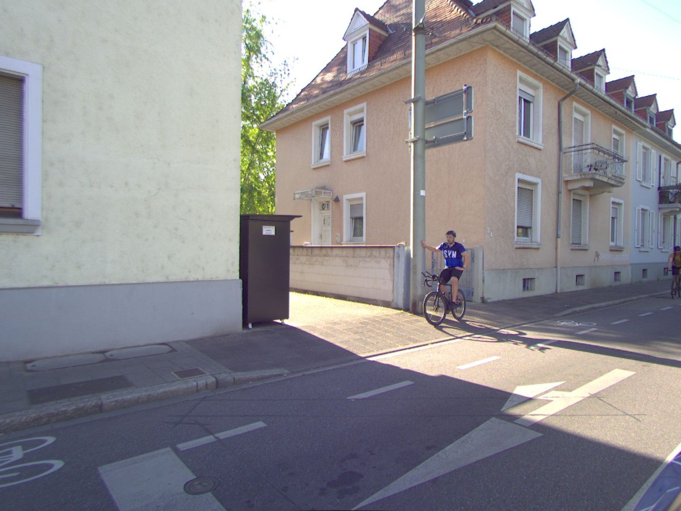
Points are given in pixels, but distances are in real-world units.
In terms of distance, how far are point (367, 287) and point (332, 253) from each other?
5.58 ft

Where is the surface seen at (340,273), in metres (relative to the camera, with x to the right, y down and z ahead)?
(0.00, 0.48, 11.72)

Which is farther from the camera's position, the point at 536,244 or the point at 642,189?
the point at 642,189

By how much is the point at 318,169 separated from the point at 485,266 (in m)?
8.87

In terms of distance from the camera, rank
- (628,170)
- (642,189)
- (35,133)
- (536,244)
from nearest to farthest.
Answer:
1. (35,133)
2. (536,244)
3. (628,170)
4. (642,189)

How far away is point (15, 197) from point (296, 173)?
48.0 feet

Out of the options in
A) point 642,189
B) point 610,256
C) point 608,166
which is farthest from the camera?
point 642,189

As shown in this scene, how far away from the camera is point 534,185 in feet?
46.3

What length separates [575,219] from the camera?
16.3 meters

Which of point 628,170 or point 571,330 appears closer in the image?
point 571,330

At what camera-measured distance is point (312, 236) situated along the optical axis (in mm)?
18688

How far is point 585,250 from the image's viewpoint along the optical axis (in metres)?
16.5

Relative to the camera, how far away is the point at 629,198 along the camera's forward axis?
1967 cm

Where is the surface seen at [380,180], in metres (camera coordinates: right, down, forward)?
(1.45, -2.62, 15.30)

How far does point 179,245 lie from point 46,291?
5.91 feet

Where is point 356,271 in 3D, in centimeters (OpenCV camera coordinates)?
(44, 39, 1117)

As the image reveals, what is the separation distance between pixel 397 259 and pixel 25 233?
7.09 metres

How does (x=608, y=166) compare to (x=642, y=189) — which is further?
(x=642, y=189)

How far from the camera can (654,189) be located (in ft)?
72.9

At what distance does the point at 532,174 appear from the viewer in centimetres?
1366

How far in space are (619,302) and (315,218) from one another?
38.1 ft

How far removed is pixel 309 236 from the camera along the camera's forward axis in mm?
18819

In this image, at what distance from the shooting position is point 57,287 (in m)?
5.56
